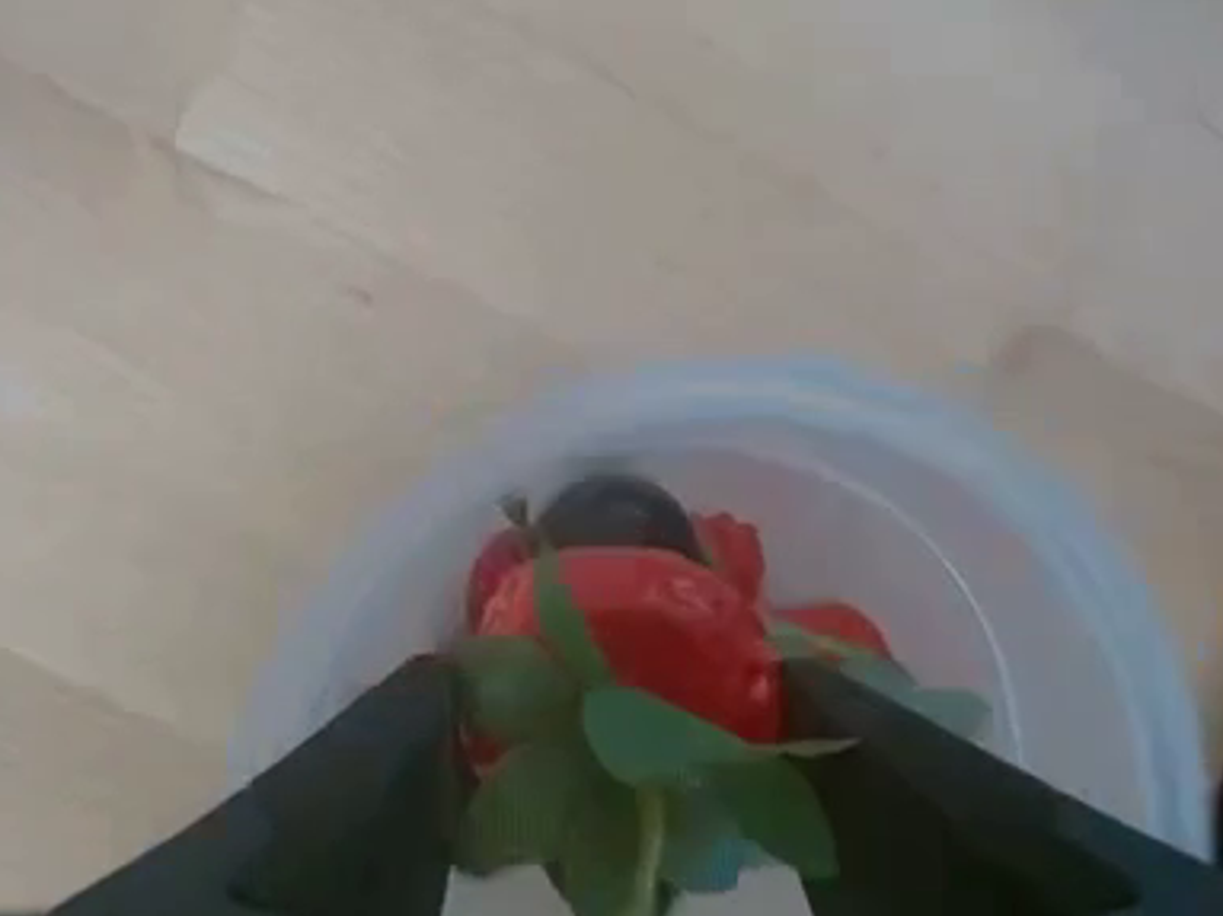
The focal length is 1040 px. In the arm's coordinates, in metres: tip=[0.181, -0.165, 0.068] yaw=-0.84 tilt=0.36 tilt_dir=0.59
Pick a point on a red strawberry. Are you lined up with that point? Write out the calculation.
Red strawberry: pixel (637, 639)
Going straight down, the gripper lands at: (631, 719)
Error right in the image ≈ -0.001 m
Error up in the image ≈ 0.009 m
Image right, in the arm's axes = (cos(yaw), sin(yaw)) = (cos(-0.84), sin(-0.84)) = (0.667, -0.745)
Image up, in the arm's axes = (-sin(yaw), cos(yaw)) = (0.745, 0.667)
Move = error right * image right + error up * image up = -0.001 * (0.667, -0.745) + 0.009 * (0.745, 0.667) = (0.006, 0.007) m
Goal = tip + move = (0.181, -0.165) + (0.006, 0.007) = (0.187, -0.158) m
Length of the move = sqrt(0.006^2 + 0.007^2) = 0.009 m
Lined up (within 0.02 m)? 0.009 < 0.02, so yes
